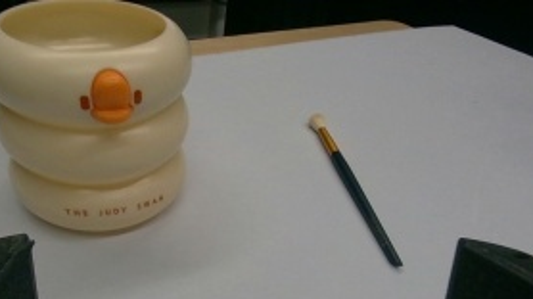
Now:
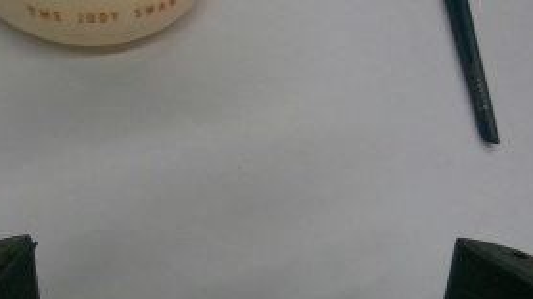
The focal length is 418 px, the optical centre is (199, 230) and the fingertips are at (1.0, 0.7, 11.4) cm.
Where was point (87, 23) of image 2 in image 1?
[105, 216]
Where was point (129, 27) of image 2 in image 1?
[133, 216]
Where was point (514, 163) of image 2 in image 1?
[417, 277]
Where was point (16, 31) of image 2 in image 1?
[48, 224]
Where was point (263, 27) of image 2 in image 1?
[224, 209]
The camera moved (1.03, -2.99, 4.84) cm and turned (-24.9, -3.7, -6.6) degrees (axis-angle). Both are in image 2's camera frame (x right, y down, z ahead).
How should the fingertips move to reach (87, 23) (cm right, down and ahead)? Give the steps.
Same point in image 1: (105, 216)
Lens distortion: small
Corrected for the turn = (105, 216) rotated by (24.9, 3.7, 6.6) degrees = (137, 10)
Shift in x = 137 − 87 = 50 px
Pixels from centre = 137 − 199 = -62 px
Depth = (focal length × move right − pixels from centre × move ahead) / shift = (418 × 1.03 − (-62) × 4.84) / 50 = (430.54 − (-300.08)) / 50 = 730.62 / 50 = 14.6 cm
Right of the camera = (x − centre x) × depth / focal length = (87 − 199) × 14.6 / 418 = -3.9 cm
Down from the camera = (y − centre y) × depth / focal length = (23 − 230) × 14.6 / 418 = -7.2 cm
Offset = (right, down, depth) − fingertips = (-3.9, -7.2, 14.6) − (1.0, 0.7, 11.4) = (-4.9, -7.9, 3.2) cm
Between the fingers? no
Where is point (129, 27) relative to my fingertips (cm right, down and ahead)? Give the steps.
Same point in image 1: (133, 216)
Lens distortion: small
Corrected for the turn = (133, 216) rotated by (24.9, 3.7, 6.6) degrees = (168, 13)
Shift in x = 168 − 129 = 39 px
Pixels from centre = 168 − 199 = -31 px
Depth = (focal length × move right − pixels from centre × move ahead) / shift = (418 × 1.03 − (-31) × 4.84) / 39 = (430.54 − (-150.04)) / 39 = 580.58 / 39 = 14.9 cm
Right of the camera = (x − centre x) × depth / focal length = (129 − 199) × 14.9 / 418 = -2.5 cm
Down from the camera = (y − centre y) × depth / focal length = (27 − 230) × 14.9 / 418 = -7.2 cm
Offset = (right, down, depth) − fingertips = (-2.5, -7.2, 14.9) − (1.0, 0.7, 11.4) = (-3.5, -7.9, 3.5) cm
Between the fingers? no
